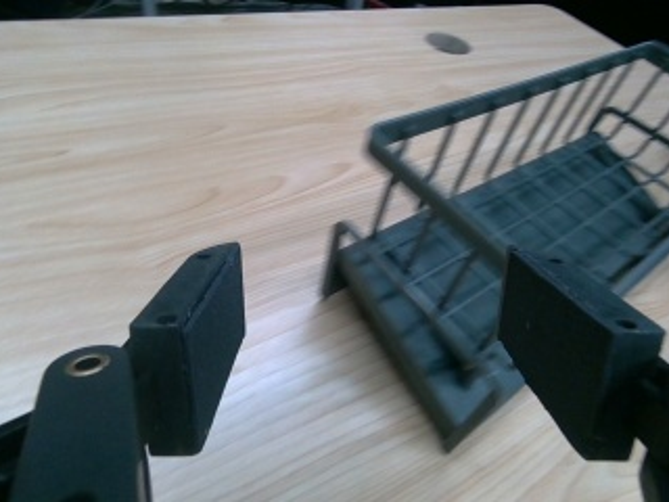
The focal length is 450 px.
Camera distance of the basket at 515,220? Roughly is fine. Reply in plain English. Roughly 25 cm from the viewpoint.
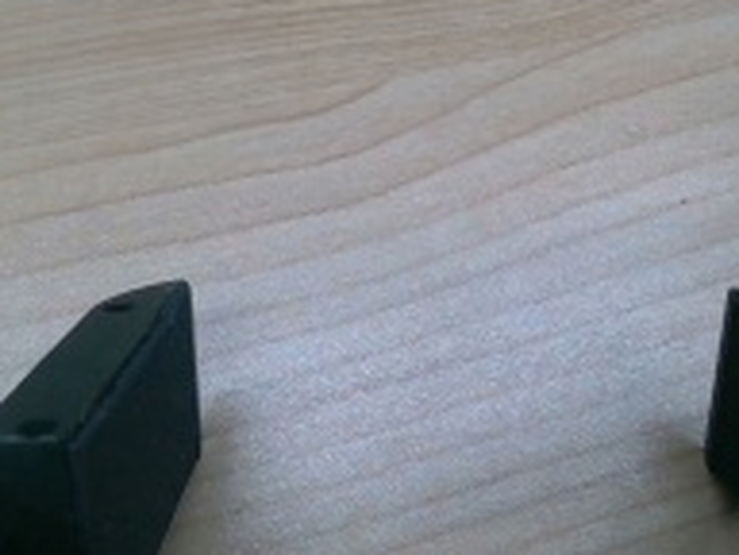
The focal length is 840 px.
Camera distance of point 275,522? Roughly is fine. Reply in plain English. Roughly 10 cm from the viewpoint.
